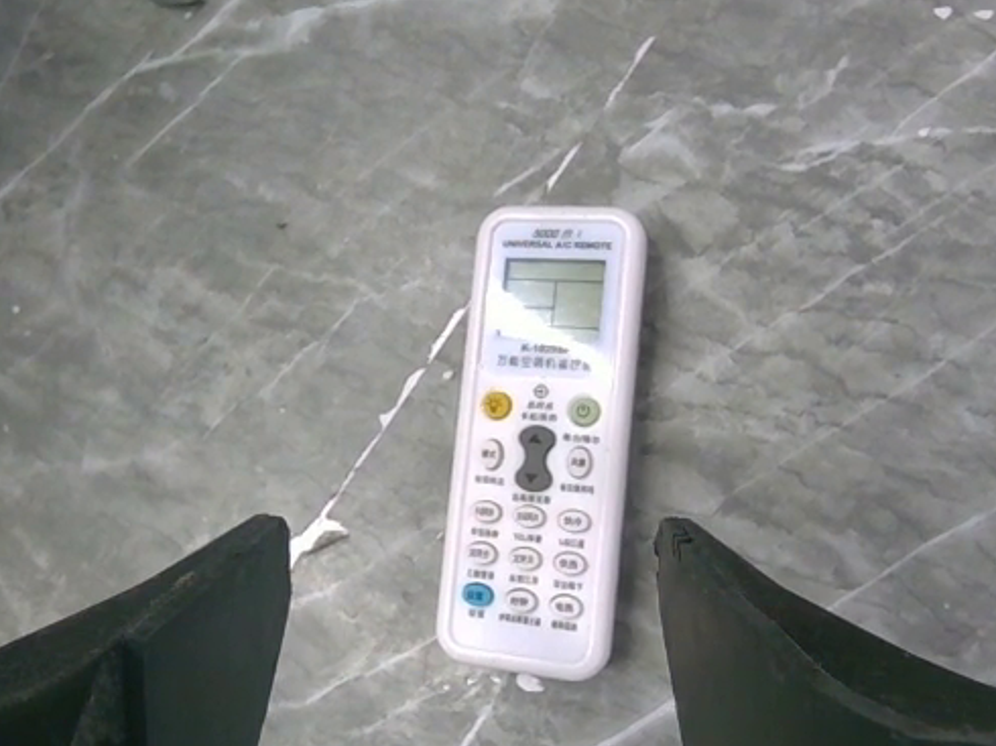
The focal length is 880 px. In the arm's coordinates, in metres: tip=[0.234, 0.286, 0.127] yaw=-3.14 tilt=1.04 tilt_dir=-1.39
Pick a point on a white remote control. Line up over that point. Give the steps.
White remote control: pixel (559, 255)
Spot straight below the gripper: (584, 538)
Error right in the picture ≈ -0.006 m
Error up in the picture ≈ 0.079 m
Picture right, in the arm's axes = (cos(yaw), sin(yaw)) = (cos(-3.14), sin(-3.14)) = (-1.000, -0.002)
Picture up, in the arm's axes = (-sin(yaw), cos(yaw)) = (0.002, -1.000)
Move = error right * picture right + error up * picture up = -0.006 * (-1.000, -0.002) + 0.079 * (0.002, -1.000) = (0.006, -0.079) m
Goal = tip + move = (0.234, 0.286) + (0.006, -0.079) = (0.240, 0.207) m
Distance to move = sqrt(0.006^2 + (-0.079)^2) = 0.079 m
Lined up before moving (within 0.02 m)? 0.079 >= 0.02, so no
